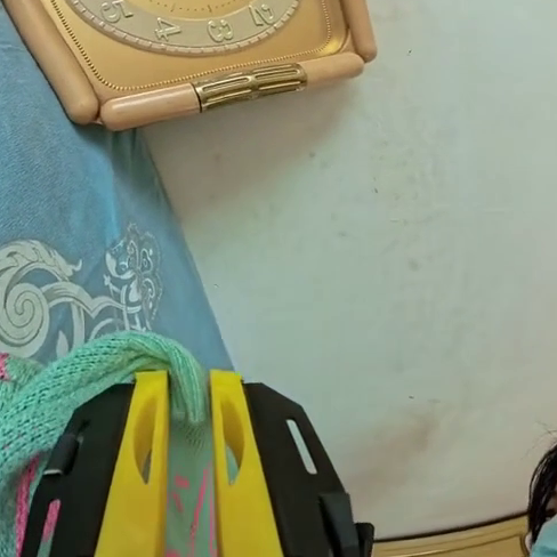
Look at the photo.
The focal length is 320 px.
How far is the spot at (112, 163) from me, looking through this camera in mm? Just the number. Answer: 325
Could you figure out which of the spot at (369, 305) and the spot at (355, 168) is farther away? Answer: spot at (369, 305)
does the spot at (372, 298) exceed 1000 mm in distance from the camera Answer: nope
